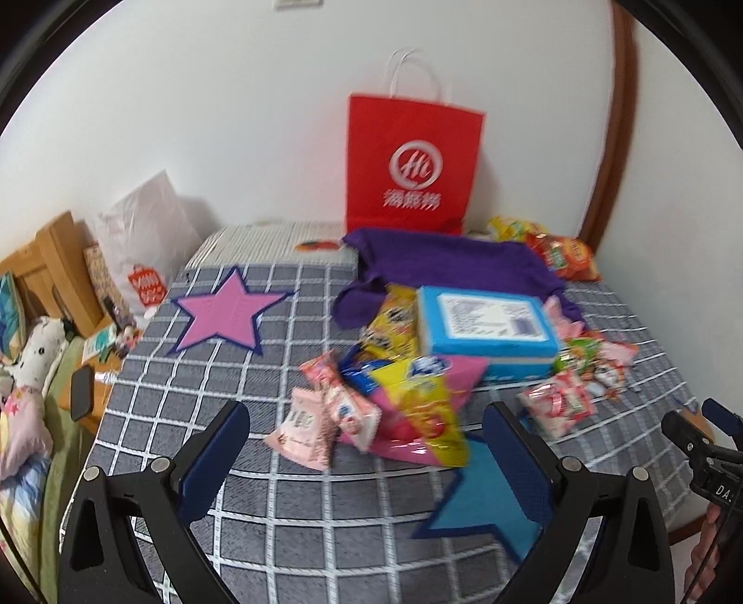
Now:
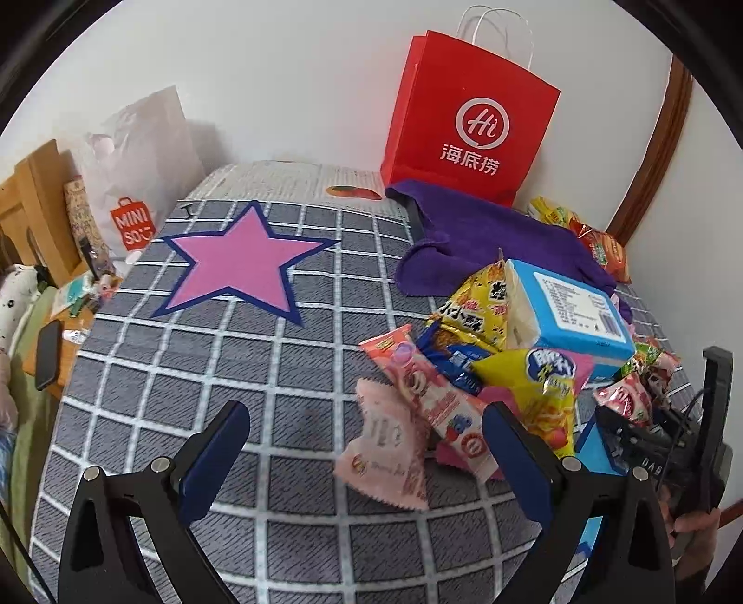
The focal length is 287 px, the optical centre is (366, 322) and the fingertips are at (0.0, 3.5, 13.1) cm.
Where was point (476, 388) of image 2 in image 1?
[368, 390]
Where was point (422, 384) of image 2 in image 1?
[326, 386]
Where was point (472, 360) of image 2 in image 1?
[372, 370]
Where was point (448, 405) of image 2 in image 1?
[338, 399]
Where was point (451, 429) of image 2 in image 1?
[340, 415]
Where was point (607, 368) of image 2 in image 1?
[518, 366]
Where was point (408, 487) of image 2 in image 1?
[314, 455]
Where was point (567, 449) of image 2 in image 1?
[450, 435]
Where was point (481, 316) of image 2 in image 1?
[389, 337]
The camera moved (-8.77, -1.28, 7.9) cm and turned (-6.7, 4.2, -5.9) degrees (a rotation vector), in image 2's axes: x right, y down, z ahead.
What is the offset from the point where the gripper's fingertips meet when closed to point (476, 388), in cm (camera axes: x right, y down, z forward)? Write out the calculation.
In image 1: (368, 390)
Lens distortion: small
With the camera's turn undone = (368, 390) rotated by (6.7, -4.2, 5.9) degrees = (342, 354)
Disparity in x = 342 − 476 = -134 px
Pixels from centre = 342 − 366 = -24 px
Depth = (focal length × move right − pixels from centre × move ahead) / disparity = (287 × (-8.77) − (-24) × 7.9) / (-134) = (-2516.99 − (-189.6)) / (-134) = -2327.39 / (-134) = 17.4 cm
Right of the camera ≈ 7.2 cm
Down from the camera ≈ 4.3 cm
From the fingertips = (right, down, depth) − fingertips = (7.2, 4.3, 17.4) − (0.0, 3.5, 13.1) = (7.2, 0.8, 4.3) cm
If I closed now, would that point be between the fingertips? no
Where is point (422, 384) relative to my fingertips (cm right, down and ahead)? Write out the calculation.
In image 1: (326, 386)
Lens distortion: small
With the camera's turn undone = (326, 386) rotated by (6.7, -4.2, 5.9) degrees = (301, 347)
Disparity in x = 301 − 422 = -121 px
Pixels from centre = 301 − 366 = -65 px
Depth = (focal length × move right − pixels from centre × move ahead) / disparity = (287 × (-8.77) − (-65) × 7.9) / (-121) = (-2516.99 − (-513.5)) / (-121) = -2003.49 / (-121) = 16.6 cm
Right of the camera = (x − centre x) × depth / focal length = (422 − 366) × 16.6 / 287 = 3.2 cm
Down from the camera = (y − centre y) × depth / focal length = (384 − 322) × 16.6 / 287 = 3.6 cm
From the fingertips = (right, down, depth) − fingertips = (3.2, 3.6, 16.6) − (0.0, 3.5, 13.1) = (3.2, 0.1, 3.5) cm
If I closed now, would that point be between the fingertips? no
